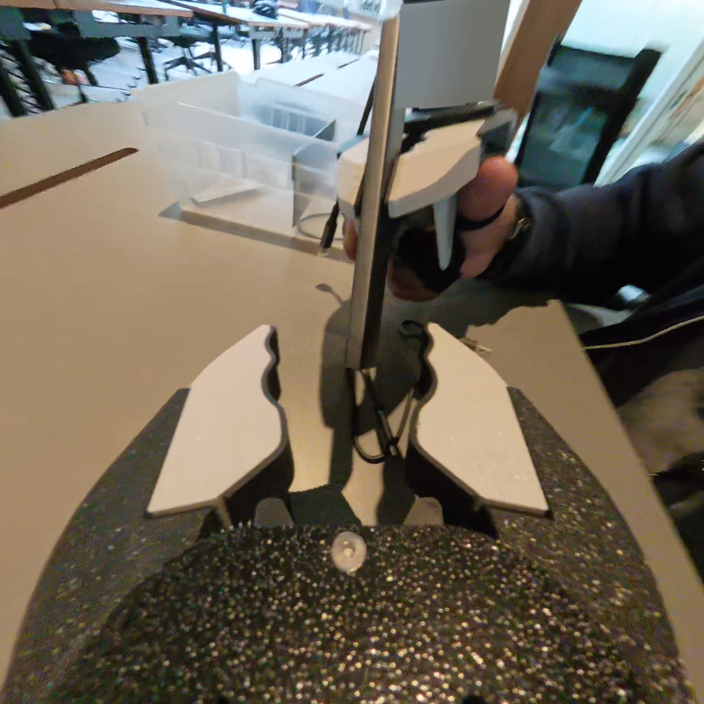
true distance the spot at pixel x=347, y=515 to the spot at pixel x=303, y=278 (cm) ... 21.5
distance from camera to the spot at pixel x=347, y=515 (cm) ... 16.2
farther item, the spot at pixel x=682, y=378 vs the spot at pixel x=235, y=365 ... spot at pixel x=682, y=378
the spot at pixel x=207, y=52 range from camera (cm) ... 394.1
